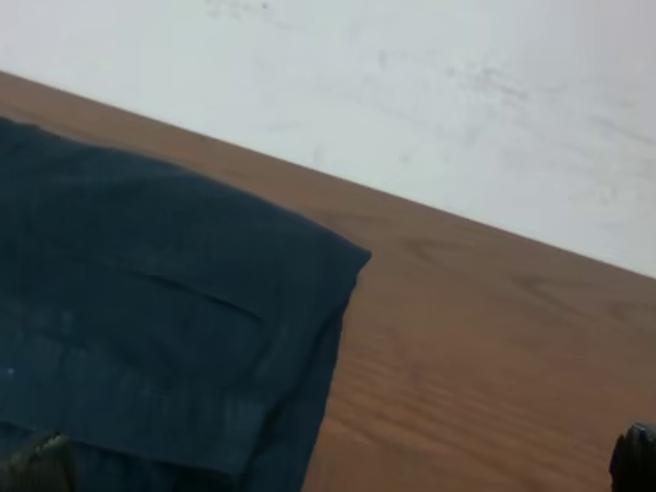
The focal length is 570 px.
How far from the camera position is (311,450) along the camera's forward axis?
300 millimetres

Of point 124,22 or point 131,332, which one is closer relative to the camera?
point 131,332

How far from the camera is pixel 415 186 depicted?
60.4 centimetres

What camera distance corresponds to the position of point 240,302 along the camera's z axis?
12.61 inches

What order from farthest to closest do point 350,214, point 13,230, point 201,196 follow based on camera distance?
point 350,214
point 201,196
point 13,230

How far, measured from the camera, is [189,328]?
0.296 m

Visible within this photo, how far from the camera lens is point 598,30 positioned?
509 millimetres

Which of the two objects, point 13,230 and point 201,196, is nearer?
point 13,230

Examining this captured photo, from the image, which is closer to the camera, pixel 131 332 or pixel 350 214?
pixel 131 332

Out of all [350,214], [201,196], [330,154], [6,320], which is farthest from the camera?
[330,154]

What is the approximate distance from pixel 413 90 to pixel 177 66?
0.773 ft

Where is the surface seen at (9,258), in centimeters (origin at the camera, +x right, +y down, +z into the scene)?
(-15.9, 0.6, 28.9)

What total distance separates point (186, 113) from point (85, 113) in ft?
0.318

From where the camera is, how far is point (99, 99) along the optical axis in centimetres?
60.5

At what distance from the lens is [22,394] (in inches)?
9.73

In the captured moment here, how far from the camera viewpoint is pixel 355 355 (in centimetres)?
37.8

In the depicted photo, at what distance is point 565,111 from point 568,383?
271 millimetres

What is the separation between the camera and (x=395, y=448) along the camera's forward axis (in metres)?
0.319

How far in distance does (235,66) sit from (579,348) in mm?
409

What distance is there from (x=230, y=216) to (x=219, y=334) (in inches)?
3.94

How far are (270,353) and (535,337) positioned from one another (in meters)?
0.247

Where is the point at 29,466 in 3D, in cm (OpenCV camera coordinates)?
(-4.3, 3.2, 8.3)

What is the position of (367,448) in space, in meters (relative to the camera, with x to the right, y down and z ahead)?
(0.022, 0.112, 0.314)
